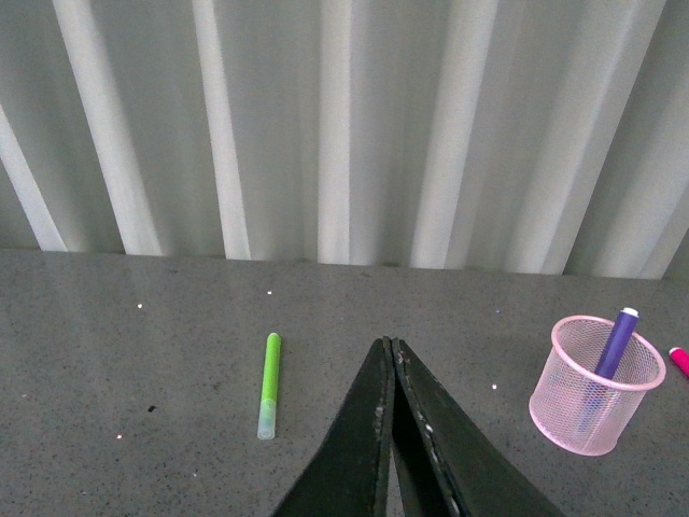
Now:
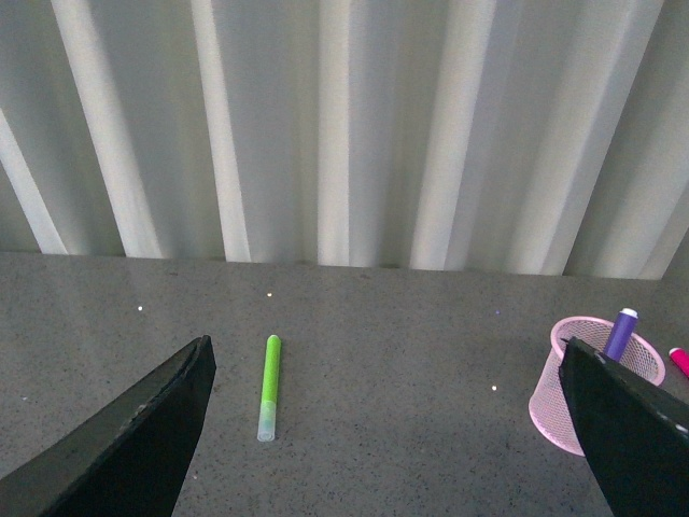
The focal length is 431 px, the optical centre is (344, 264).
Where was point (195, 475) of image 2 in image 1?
[195, 473]
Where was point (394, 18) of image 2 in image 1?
[396, 16]
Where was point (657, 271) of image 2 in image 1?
[657, 271]
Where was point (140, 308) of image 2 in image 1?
[140, 306]
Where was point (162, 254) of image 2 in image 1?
[161, 252]
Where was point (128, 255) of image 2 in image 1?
[128, 253]
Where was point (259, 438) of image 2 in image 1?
[259, 436]
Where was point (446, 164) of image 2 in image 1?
[447, 162]
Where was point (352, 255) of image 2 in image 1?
[352, 254]
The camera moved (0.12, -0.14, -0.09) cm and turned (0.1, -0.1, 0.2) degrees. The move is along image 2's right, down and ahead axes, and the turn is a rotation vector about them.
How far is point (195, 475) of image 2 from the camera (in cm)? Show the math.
In image 1: (195, 473)
Lens distortion: small
Without the rotation = (195, 473) rotated by (-0.1, 0.1, -0.2) degrees = (196, 474)
Disparity in x = 196 − 195 = 1 px, too small to triangulate
Depth ≈ 36.7 cm
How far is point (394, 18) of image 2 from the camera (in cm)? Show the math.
In image 1: (396, 16)
Lens distortion: small
Without the rotation = (396, 16) rotated by (-0.1, 0.1, -0.2) degrees = (396, 17)
Disparity in x = 396 − 394 = 2 px, too small to triangulate
Depth ≈ 50.1 cm
